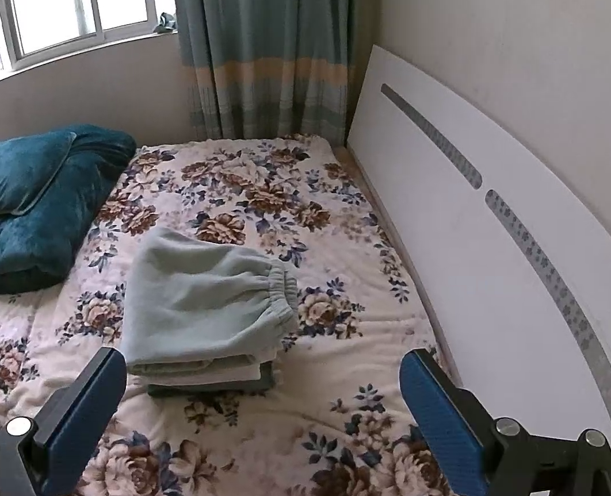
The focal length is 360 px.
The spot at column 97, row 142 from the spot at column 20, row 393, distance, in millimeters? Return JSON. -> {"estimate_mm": 996}
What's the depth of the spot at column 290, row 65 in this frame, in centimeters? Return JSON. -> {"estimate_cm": 146.3}
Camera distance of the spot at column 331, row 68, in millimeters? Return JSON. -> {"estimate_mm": 1457}
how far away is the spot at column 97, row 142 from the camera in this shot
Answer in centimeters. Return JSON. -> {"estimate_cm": 117.9}
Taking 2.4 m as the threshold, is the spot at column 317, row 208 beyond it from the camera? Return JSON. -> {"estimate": false}
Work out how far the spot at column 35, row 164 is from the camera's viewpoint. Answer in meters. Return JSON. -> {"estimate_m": 0.937}
